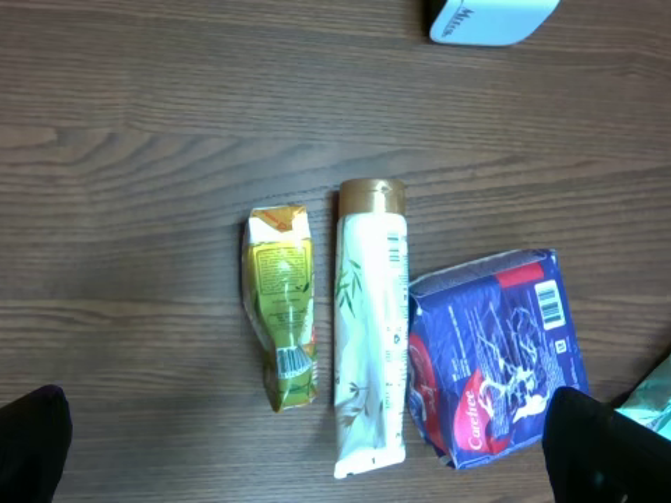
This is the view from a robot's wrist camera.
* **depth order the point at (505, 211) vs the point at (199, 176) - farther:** The point at (505, 211).
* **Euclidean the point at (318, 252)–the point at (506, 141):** 0.190 meters.
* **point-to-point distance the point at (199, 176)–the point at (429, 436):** 0.254 meters.
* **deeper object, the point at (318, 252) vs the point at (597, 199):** The point at (597, 199).
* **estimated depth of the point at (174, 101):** 0.332 meters.
